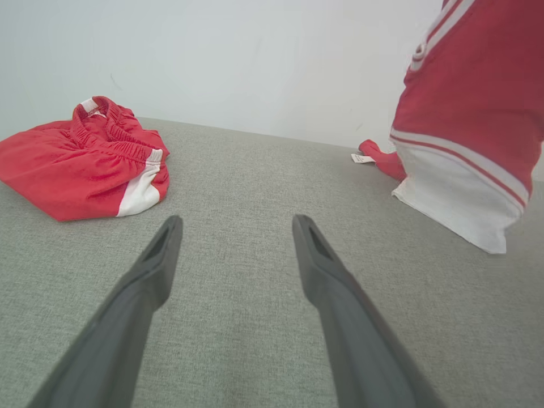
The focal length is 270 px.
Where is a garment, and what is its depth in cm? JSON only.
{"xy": [84, 163], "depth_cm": 24.2}
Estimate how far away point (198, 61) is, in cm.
58.4
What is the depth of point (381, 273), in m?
0.23
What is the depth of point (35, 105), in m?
0.66
